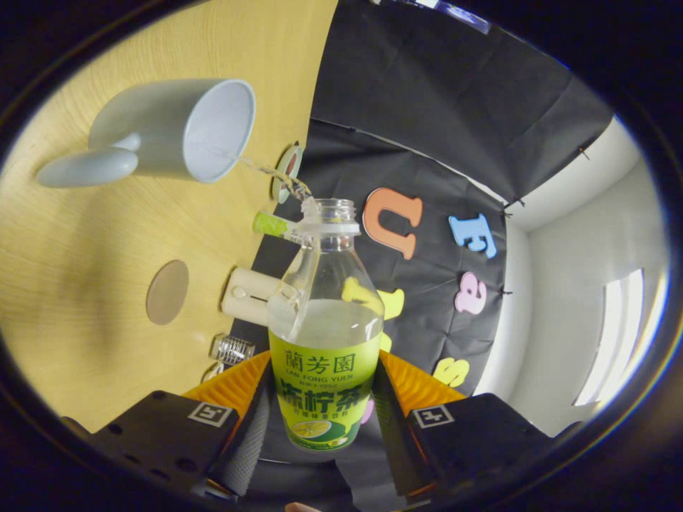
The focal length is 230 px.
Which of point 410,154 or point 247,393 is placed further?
point 410,154

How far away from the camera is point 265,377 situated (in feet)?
0.33

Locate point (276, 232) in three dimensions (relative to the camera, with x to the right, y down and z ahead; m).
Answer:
(-0.170, -0.072, 0.582)

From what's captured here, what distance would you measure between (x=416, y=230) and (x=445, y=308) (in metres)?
0.46

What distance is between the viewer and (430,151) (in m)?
1.07

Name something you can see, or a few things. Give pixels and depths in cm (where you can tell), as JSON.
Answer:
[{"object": "bottle", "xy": [325, 334], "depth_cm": 9.3}, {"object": "cup", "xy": [179, 132]}]

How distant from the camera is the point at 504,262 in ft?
3.98

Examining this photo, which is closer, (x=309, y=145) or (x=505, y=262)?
(x=309, y=145)

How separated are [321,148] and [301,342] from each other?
106.3 centimetres

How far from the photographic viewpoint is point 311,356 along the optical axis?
92 millimetres

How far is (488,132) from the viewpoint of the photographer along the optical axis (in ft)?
2.72

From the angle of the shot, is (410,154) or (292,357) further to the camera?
(410,154)

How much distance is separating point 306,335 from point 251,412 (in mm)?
49

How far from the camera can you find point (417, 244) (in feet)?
3.36

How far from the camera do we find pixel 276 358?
0.10m

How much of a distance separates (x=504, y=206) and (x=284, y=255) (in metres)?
1.55

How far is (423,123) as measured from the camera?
89.8 centimetres

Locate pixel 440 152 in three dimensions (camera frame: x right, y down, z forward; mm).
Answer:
(551, -654, 1056)
